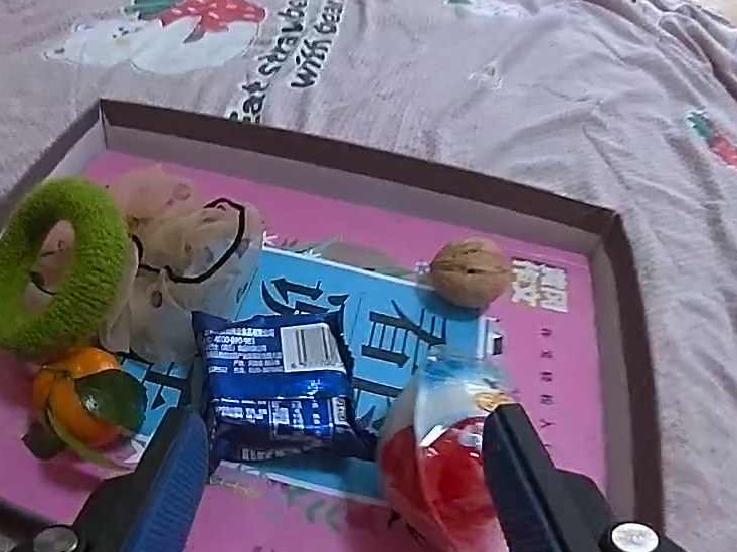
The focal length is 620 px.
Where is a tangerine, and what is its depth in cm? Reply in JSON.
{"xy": [84, 393], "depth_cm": 19.8}
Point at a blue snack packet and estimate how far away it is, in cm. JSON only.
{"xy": [281, 378], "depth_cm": 22.0}
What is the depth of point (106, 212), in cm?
21.5
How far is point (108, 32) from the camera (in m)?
0.43
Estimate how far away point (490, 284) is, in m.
0.28
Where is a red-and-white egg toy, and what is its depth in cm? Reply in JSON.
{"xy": [441, 448], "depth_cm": 18.2}
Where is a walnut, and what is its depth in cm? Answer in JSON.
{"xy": [469, 269], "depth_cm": 27.4}
